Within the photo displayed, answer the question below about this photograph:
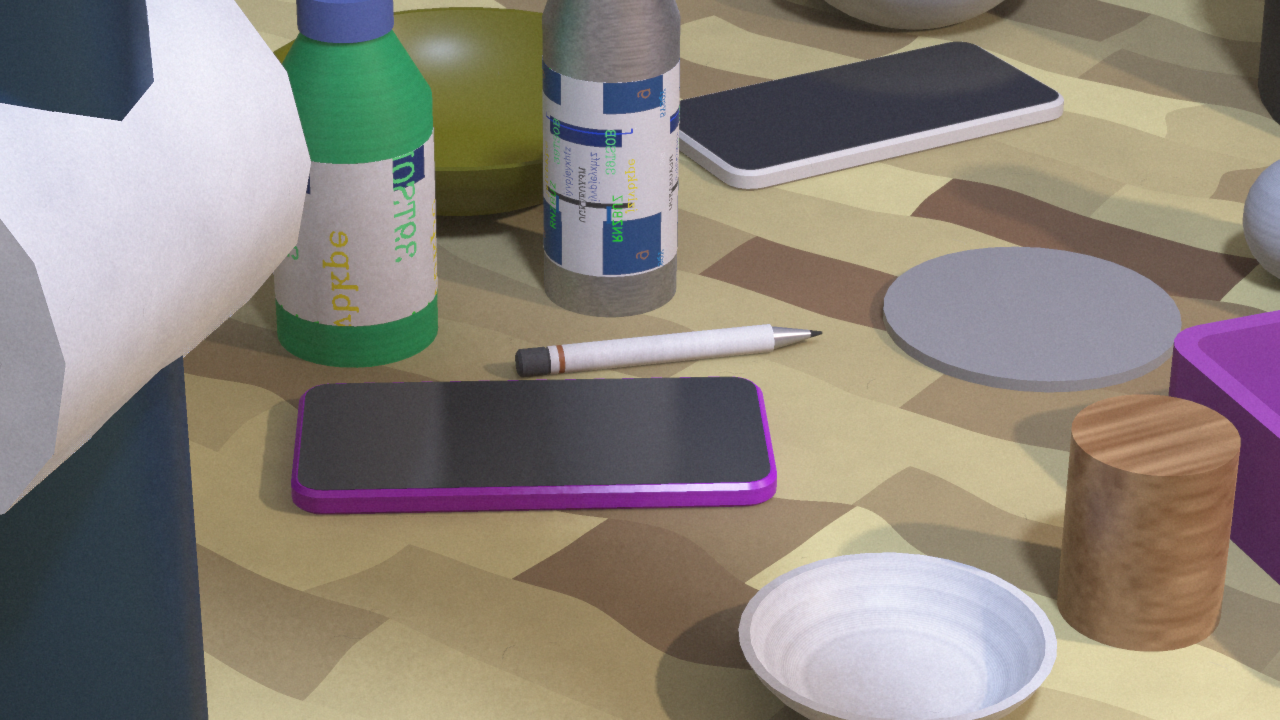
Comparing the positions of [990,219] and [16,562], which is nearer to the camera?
[16,562]

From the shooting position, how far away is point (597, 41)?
964 millimetres

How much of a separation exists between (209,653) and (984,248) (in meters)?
0.342

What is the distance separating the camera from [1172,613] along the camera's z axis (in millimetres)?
829

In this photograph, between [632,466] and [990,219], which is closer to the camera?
[632,466]

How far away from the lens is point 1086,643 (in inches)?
32.99

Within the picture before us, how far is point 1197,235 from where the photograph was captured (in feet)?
3.506

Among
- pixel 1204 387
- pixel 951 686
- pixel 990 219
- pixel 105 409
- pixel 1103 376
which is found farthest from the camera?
pixel 990 219

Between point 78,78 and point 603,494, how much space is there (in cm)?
34.7

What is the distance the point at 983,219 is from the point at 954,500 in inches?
7.79

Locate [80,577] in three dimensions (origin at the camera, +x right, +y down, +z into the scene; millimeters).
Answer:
(-113, 44, 619)

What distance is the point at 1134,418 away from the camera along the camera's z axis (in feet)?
2.744

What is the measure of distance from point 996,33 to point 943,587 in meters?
0.446

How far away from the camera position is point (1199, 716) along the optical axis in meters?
0.807

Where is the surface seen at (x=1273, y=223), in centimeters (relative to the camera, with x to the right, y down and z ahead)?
(21.0, -4.5, 101.2)

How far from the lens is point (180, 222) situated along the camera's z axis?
0.594 m

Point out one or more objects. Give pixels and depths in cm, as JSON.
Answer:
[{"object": "bottle", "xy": [360, 193], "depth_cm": 94.9}]

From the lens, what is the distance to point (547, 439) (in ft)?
3.018
